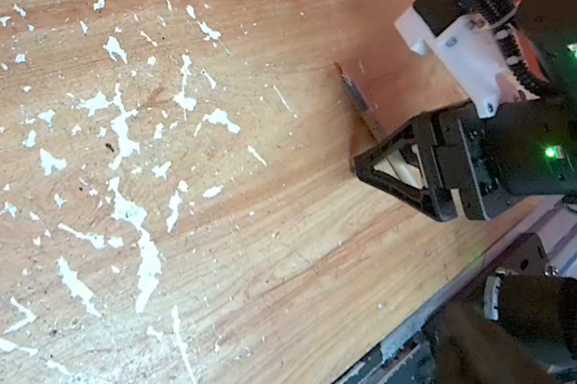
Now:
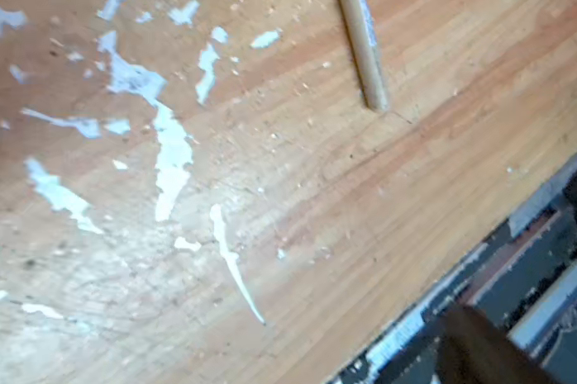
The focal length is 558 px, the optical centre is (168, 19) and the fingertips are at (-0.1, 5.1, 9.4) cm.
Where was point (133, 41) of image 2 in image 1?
[129, 185]
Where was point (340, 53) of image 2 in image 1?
[261, 206]
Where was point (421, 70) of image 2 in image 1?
[316, 224]
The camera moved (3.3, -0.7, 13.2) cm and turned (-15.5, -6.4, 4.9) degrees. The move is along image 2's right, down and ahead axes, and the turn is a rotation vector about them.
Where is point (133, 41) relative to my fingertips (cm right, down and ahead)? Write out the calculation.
Match in image 1: (129, 185)
Lens distortion: small
With the camera's turn undone = (129, 185) rotated by (15.5, 6.4, -4.9) degrees = (199, 29)
Parallax in x = 199 − 133 = 66 px
Pixels from centre = 199 − 168 = 31 px
Depth = (focal length × move right − pixels from centre × move ahead) / parallax = (558 × 3.3 − 31 × 13.2) / 66 = (1841.4 − 409.2) / 66 = 1432.2 / 66 = 21.7 cm
Right of the camera = (x − centre x) × depth / focal length = (133 − 168) × 21.7 / 558 = -1.4 cm
Down from the camera = (y − centre y) × depth / focal length = (41 − 19) × 21.7 / 558 = 0.9 cm
Offset = (right, down, depth) − fingertips = (-1.4, 0.9, 21.7) − (-0.1, 5.1, 9.4) = (-1.3, -4.2, 12.3) cm
Between the fingers? no
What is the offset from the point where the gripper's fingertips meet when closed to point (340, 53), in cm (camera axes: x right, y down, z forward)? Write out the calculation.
Match in image 1: (261, 206)
Lens distortion: small, but non-square pixels can throw off triangulation
Depth by eye ≈ 26.3 cm
Right of the camera = (x − centre x) × depth / focal length = (340 − 168) × 26.3 / 558 = 8.1 cm
Down from the camera = (y − centre y) × depth / focal length = (53 − 19) × 26.3 / 558 = 1.6 cm
Offset = (right, down, depth) − fingertips = (8.1, 1.6, 26.3) − (-0.1, 5.1, 9.4) = (8.2, -3.5, 16.9) cm
Between the fingers? no
